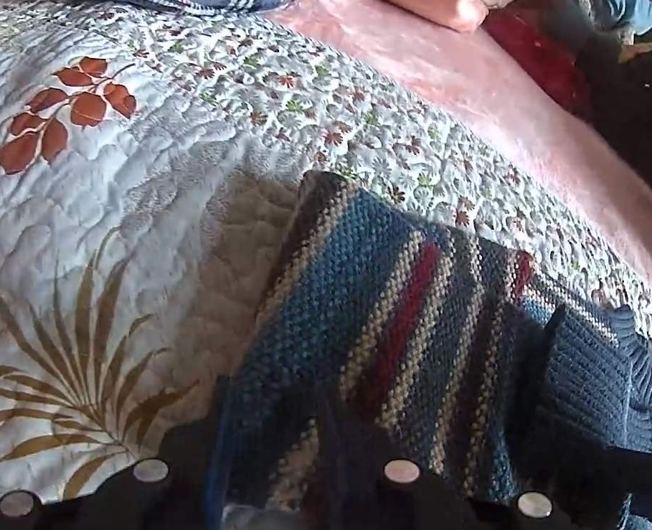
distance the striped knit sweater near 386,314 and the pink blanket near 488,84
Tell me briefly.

~43.3 cm

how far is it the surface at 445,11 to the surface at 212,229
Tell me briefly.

Roughly 46.4 cm in a straight line.

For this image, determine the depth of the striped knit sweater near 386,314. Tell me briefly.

Roughly 19.3 cm.

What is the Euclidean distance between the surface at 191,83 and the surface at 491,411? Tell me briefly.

Looks like 26.2 cm.

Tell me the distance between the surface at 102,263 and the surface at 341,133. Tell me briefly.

approx 18.0 cm

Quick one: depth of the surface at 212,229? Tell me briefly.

Looks like 21.1 cm.

